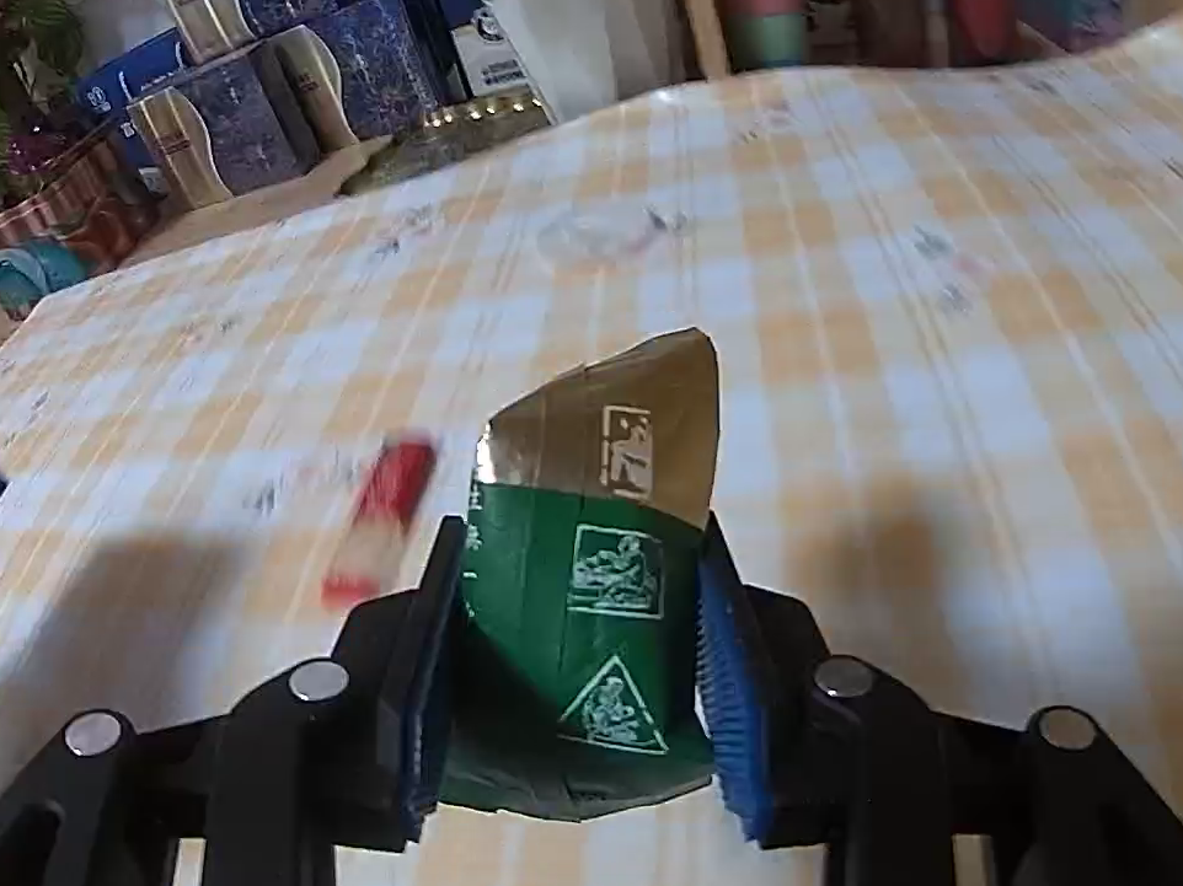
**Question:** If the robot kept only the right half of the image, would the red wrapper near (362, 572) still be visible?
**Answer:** no

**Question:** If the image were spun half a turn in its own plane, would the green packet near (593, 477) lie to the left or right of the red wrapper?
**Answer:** left

